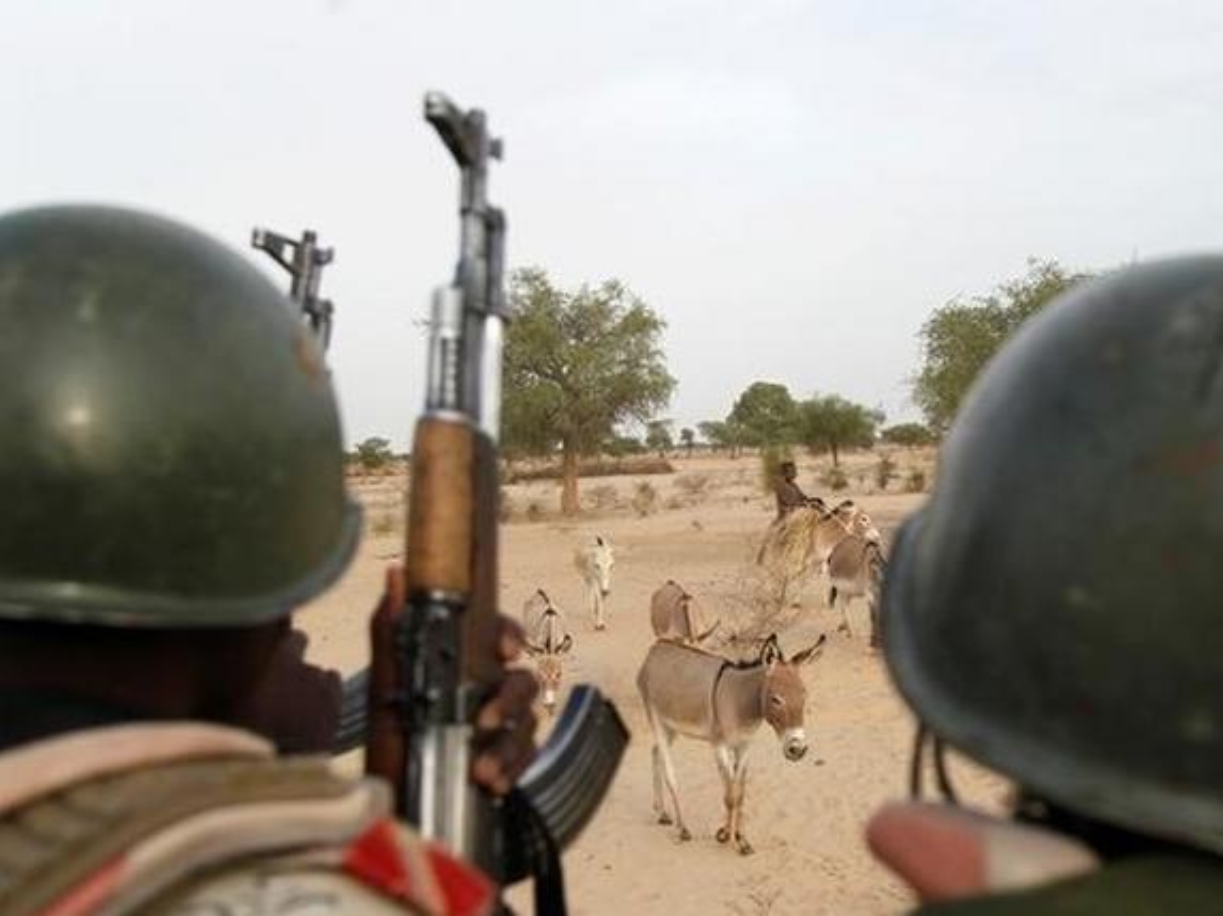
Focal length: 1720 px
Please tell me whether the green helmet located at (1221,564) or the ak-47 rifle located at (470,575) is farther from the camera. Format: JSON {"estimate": "ak-47 rifle"}
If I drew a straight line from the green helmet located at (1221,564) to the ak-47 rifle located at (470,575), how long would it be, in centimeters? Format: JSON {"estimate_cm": 46.4}
